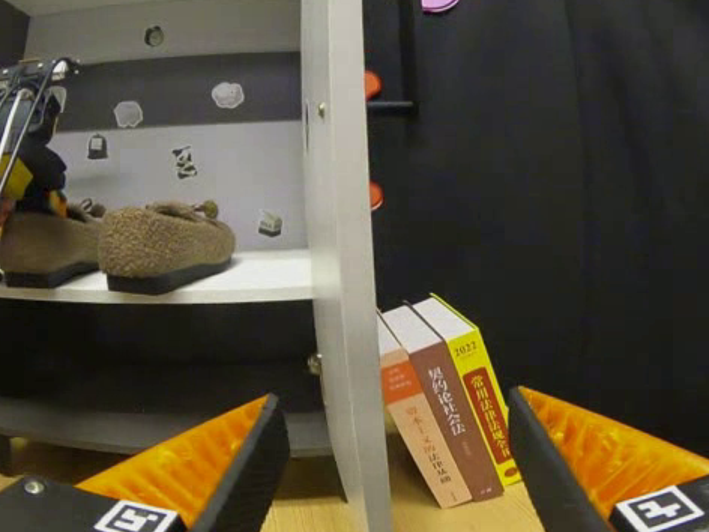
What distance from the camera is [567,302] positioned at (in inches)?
37.73

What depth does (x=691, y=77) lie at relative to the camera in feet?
2.095

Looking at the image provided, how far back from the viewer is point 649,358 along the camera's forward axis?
820 mm

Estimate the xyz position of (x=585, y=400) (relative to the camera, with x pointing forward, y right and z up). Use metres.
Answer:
(0.987, 0.514, -0.377)

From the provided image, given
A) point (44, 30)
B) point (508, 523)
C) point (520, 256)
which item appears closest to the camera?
point (508, 523)

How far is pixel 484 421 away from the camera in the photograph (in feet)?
1.726

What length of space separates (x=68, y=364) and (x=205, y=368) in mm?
232

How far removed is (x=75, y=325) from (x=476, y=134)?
33.74 inches

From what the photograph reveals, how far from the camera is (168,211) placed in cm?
50.4

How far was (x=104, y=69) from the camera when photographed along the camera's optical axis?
64.9cm

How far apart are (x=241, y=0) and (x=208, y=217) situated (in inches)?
16.93

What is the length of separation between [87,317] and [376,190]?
593 mm

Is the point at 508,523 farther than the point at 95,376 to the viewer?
No

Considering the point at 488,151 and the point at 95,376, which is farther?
the point at 488,151

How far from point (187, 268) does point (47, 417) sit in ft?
1.056

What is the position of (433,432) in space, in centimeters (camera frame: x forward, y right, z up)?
(51.6, 8.5, -21.9)

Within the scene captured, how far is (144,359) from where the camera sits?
28.51 inches

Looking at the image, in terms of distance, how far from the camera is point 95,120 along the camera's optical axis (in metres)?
0.669

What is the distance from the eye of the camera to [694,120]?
2.162 feet

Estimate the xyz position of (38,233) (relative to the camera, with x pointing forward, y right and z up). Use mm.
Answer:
(425, -331, 19)

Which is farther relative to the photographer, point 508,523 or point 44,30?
point 44,30

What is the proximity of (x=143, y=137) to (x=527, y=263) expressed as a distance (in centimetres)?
76.7

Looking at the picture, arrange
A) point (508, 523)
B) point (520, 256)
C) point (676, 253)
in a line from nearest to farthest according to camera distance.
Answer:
1. point (508, 523)
2. point (676, 253)
3. point (520, 256)
